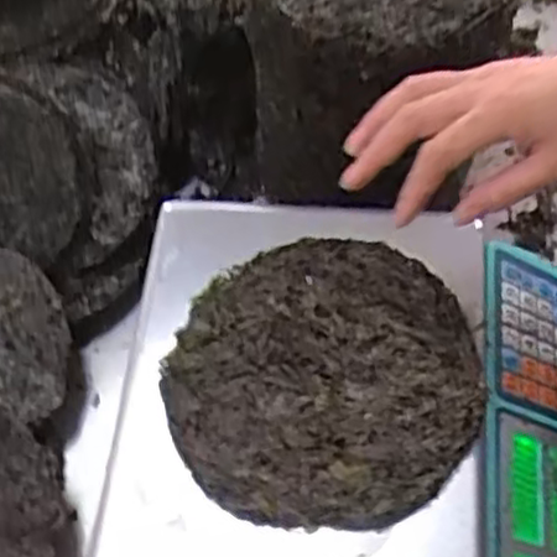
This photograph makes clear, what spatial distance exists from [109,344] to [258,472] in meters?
0.310

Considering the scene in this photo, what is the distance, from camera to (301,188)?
780 mm

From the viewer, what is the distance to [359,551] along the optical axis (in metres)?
0.491

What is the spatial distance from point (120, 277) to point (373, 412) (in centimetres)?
35.6

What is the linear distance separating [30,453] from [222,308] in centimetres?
21.4

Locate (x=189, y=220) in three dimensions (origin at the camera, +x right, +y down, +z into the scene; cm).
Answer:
(-6.4, -4.1, 64.2)

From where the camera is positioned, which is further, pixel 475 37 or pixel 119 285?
pixel 119 285

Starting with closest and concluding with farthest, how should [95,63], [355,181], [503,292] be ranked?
[355,181] < [503,292] < [95,63]

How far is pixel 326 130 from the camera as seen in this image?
2.315 feet

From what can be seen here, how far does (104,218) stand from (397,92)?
39.4cm

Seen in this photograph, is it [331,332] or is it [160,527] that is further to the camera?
[331,332]

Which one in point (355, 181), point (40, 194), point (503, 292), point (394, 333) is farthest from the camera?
point (40, 194)

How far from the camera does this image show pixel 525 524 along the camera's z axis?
1.773ft

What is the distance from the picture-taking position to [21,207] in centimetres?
77.7

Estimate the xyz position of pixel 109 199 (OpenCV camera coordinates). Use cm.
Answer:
(-15.2, -7.0, 80.5)

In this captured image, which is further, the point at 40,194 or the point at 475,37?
the point at 40,194

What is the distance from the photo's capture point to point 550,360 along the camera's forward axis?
0.614m

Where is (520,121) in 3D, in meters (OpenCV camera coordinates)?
(0.124, -0.080, 0.446)

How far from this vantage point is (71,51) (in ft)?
2.835

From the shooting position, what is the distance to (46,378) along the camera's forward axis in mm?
727

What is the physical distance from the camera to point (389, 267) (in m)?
0.587

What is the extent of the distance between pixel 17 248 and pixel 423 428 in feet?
1.369

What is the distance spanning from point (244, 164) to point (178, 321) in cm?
30.7
